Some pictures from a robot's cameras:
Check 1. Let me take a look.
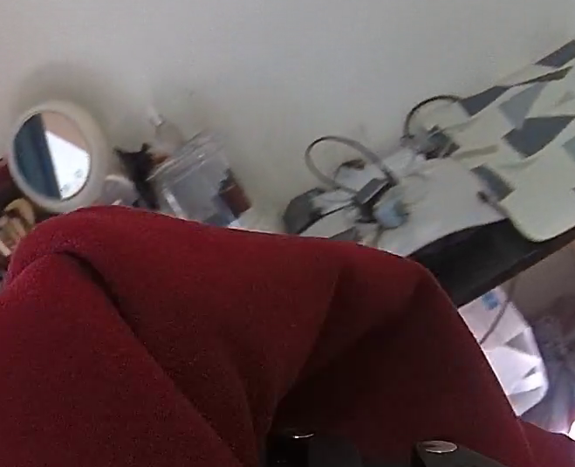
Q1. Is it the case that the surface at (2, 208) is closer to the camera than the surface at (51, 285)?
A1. No

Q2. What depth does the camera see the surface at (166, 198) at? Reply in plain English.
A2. The depth is 3.7 feet.

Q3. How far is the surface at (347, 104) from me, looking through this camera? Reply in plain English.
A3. The depth is 4.2 feet.

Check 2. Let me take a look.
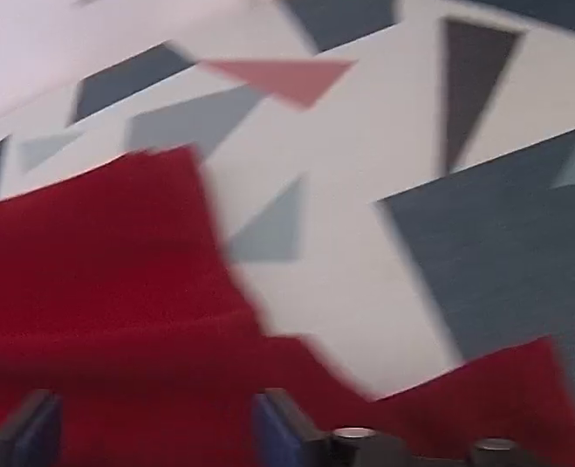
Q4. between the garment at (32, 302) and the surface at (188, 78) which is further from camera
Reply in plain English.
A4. The farther one is the surface at (188, 78).

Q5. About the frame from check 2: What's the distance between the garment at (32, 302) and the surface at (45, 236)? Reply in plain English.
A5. Estimated: 0.1 feet.

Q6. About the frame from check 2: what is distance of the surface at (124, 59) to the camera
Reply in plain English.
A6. The surface at (124, 59) sits about 1.7 feet away.

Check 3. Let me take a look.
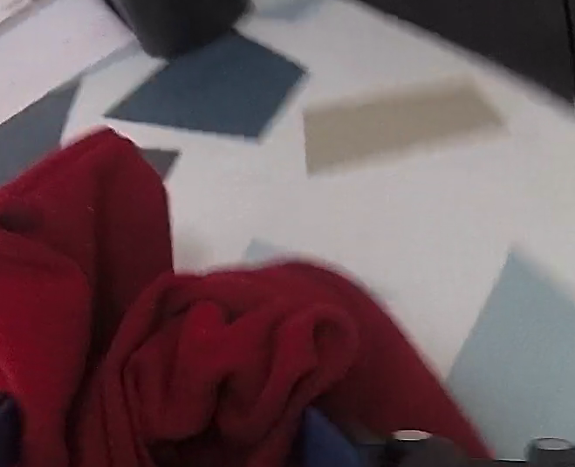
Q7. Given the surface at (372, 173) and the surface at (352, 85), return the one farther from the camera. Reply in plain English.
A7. It's the surface at (352, 85).

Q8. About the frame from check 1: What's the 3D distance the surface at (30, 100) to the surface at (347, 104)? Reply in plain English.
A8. 2.2 feet or so.

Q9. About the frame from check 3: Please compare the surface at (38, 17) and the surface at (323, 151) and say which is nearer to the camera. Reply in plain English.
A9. The surface at (323, 151) is the nearer one.

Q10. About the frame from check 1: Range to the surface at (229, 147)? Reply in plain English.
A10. Looks like 4.3 feet.

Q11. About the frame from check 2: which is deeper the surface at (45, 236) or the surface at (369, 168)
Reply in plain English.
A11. The more distant is the surface at (369, 168).

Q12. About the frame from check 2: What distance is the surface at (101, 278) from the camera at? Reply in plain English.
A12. 0.9 feet.

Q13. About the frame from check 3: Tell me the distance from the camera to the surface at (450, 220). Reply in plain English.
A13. That's 0.7 feet.

